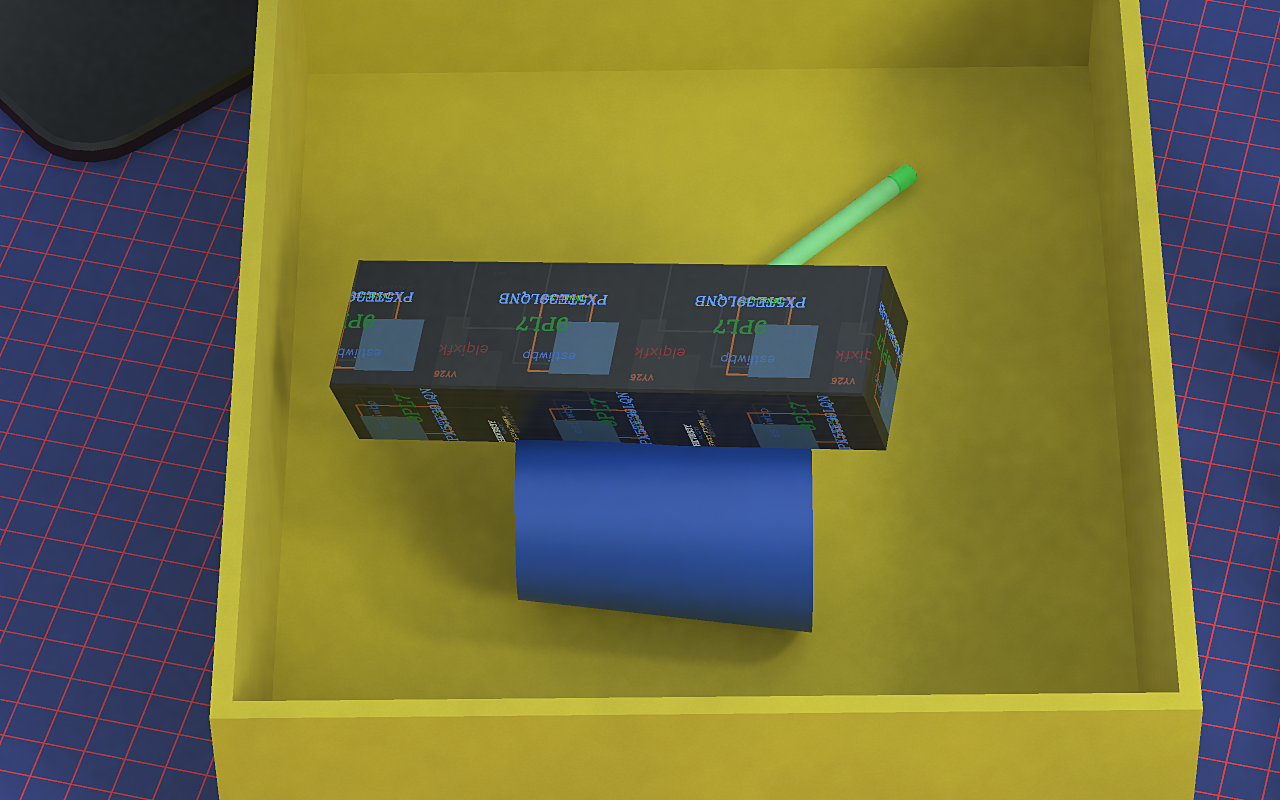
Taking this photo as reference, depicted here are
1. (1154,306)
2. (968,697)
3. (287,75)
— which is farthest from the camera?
(287,75)

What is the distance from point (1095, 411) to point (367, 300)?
0.868 ft

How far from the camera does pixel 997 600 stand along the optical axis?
1780 millimetres

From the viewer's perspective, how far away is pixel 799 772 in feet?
5.322

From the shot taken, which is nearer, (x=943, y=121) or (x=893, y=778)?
(x=893, y=778)

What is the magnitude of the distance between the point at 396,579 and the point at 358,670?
0.041m

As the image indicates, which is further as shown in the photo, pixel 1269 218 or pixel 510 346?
pixel 1269 218

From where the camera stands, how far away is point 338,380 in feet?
5.696

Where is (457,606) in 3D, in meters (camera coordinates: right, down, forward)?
(-0.061, 0.069, 1.781)

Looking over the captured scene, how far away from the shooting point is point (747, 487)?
5.642 feet

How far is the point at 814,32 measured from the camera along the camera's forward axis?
193.5cm

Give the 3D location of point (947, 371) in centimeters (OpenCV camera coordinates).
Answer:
(10.7, -1.0, 184.9)

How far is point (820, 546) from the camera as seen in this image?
179.7 centimetres

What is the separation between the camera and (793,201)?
1.904m

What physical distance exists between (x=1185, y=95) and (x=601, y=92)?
0.214 m

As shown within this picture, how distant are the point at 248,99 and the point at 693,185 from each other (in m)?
0.170

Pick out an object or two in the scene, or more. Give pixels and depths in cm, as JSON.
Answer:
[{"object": "box", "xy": [622, 353], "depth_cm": 171.3}]

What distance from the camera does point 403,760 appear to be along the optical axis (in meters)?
1.618
